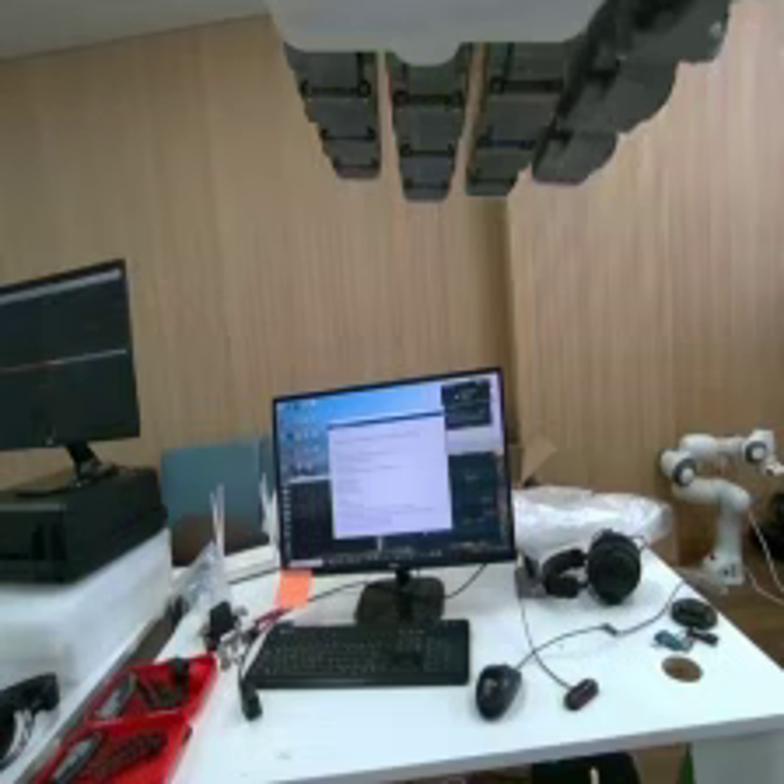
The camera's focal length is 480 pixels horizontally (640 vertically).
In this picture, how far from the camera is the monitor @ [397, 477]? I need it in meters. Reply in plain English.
The z-distance from the camera to the monitor @ [397, 477] is 1.100 meters.
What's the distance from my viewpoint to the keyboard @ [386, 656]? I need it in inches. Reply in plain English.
The camera sees the keyboard @ [386, 656] at a depth of 37.0 inches.
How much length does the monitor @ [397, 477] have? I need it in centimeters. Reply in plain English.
End to end, the monitor @ [397, 477] spans about 53.7 centimeters.
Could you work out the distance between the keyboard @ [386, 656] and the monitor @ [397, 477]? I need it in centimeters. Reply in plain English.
As the crow flies, the keyboard @ [386, 656] to the monitor @ [397, 477] is 29.2 centimeters.
